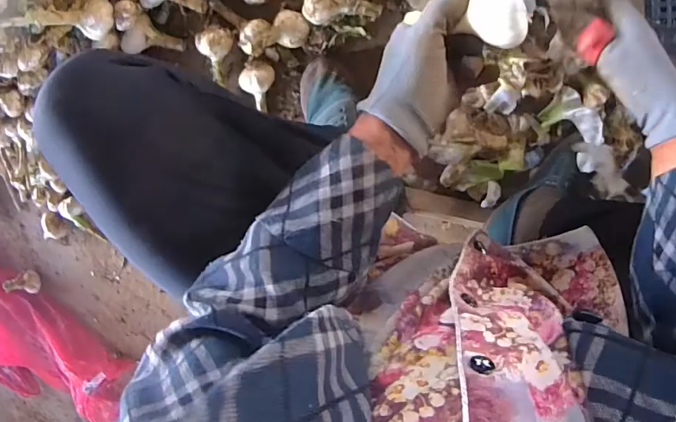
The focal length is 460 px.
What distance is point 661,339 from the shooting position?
29.0 cm

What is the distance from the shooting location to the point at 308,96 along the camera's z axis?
647 millimetres

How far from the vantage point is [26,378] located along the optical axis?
1235 mm

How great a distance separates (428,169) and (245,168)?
0.35 meters

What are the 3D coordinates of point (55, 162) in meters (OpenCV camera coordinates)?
(-0.235, -0.031, 0.329)

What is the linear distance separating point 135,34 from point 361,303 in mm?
548

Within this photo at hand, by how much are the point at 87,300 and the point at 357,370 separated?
0.97 m

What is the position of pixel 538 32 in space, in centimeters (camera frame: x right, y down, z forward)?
(28.4, -24.8, 57.0)

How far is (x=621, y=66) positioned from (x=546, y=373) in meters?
0.23

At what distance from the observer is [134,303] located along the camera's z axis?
0.95m

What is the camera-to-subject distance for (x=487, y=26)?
0.30 meters

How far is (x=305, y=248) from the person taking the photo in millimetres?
327

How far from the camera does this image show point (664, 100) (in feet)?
0.88

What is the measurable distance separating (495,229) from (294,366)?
1.574 ft

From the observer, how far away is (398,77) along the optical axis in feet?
1.04

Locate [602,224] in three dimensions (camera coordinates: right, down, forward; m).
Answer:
(0.341, 0.029, 0.529)

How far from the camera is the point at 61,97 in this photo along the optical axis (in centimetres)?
30.3
